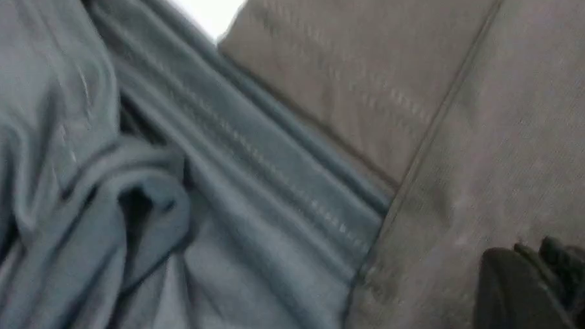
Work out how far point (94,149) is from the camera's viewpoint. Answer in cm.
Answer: Close to 15.1cm.
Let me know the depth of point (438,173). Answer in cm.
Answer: The depth is 16.7cm.
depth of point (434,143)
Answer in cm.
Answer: It's roughly 16.8cm from the lens.
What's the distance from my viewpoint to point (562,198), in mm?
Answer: 163mm or so.
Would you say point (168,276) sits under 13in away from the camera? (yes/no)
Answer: Yes.
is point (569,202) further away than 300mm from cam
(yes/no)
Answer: No.
